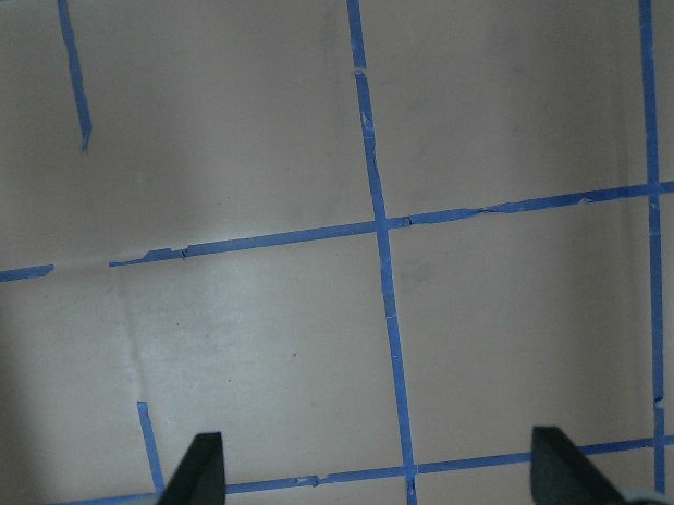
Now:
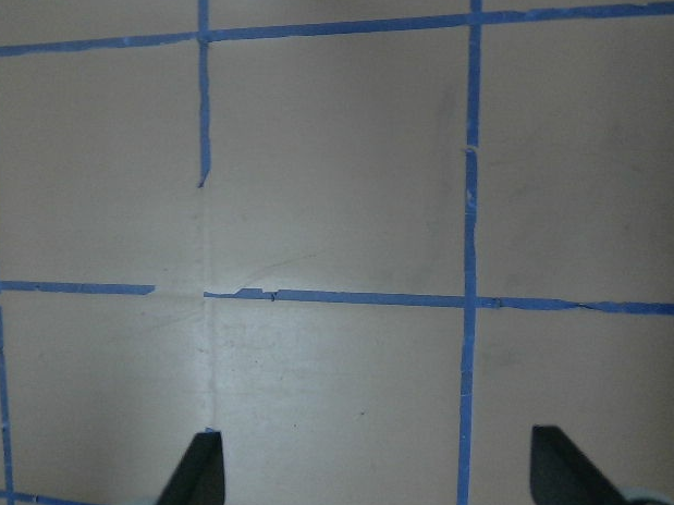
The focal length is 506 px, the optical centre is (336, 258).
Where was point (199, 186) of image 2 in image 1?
[83, 150]
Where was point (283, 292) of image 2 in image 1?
[193, 247]
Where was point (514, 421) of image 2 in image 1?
[440, 333]
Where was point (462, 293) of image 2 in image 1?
[372, 217]
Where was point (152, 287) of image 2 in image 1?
[51, 267]
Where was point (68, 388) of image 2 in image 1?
out of view
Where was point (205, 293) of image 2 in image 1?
[110, 263]
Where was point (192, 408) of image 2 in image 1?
[119, 384]
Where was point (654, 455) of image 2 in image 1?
[570, 339]
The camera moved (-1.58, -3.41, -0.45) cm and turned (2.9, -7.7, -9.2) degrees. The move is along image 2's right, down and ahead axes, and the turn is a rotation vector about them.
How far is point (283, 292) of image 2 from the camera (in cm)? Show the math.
Match in image 1: (193, 247)
Lens distortion: small
Corrected for the turn = (193, 247) rotated by (-2.9, 7.7, 9.2) degrees = (265, 256)
Parallax in y = 256 − 292 = -36 px
Pixels from centre = 256 − 258 = -2 px
Depth = (focal length × move down − pixels from centre × move ahead) ÷ parallax = (506 × (-3.41) − (-2) × (-0.45)) ÷ (-36) = (-1725.46 − 0.9) ÷ (-36) = -1726.36 ÷ (-36) = 48.0 cm
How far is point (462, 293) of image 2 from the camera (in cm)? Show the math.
Match in image 1: (372, 217)
Lens distortion: small
Corrected for the turn = (372, 217) rotated by (-2.9, 7.7, 9.2) degrees = (445, 254)
Parallax in y = 254 − 293 = -39 px
Pixels from centre = 254 − 258 = -4 px
Depth = (focal length × move down − pixels from centre × move ahead) ÷ parallax = (506 × (-3.41) − (-4) × (-0.45)) ÷ (-39) = (-1725.46 − 1.8) ÷ (-39) = -1727.26 ÷ (-39) = 44.3 cm
